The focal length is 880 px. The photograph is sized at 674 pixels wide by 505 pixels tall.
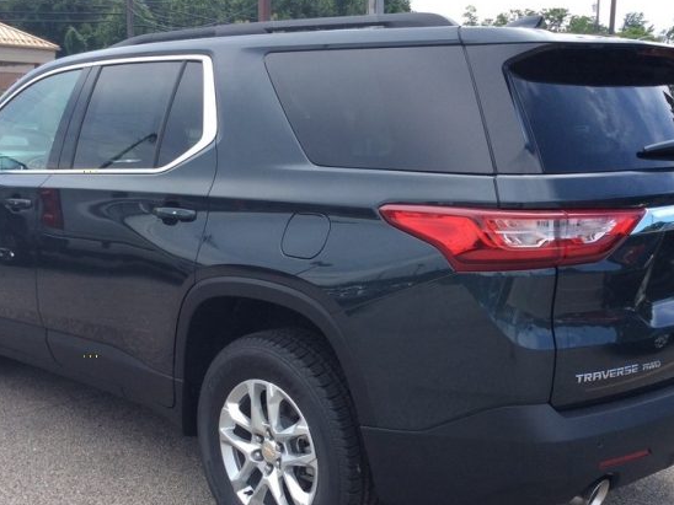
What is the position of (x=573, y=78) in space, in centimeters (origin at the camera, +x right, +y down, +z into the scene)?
(77, -57, 291)

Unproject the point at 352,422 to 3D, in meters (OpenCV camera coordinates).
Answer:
(0.05, 0.57, 2.94)

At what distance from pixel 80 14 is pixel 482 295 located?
76209mm

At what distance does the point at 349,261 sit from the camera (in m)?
2.84

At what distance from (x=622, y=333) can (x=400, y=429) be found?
2.45ft

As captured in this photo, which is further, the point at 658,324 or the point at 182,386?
the point at 182,386

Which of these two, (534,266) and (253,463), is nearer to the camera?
(534,266)

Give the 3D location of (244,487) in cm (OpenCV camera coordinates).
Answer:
(-35, 89, 333)

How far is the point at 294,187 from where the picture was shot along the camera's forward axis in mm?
3081

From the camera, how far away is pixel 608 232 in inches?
104

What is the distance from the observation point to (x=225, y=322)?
3.52 meters

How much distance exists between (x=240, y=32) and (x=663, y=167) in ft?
6.04

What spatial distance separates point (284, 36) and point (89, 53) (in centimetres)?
146

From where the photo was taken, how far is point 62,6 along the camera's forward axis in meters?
74.0

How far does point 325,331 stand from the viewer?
9.58ft

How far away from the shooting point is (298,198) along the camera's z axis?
9.99 feet

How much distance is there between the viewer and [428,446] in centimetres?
274

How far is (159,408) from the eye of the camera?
12.2 ft

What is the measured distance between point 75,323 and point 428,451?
197 cm

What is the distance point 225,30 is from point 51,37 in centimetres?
7712

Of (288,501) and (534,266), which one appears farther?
(288,501)
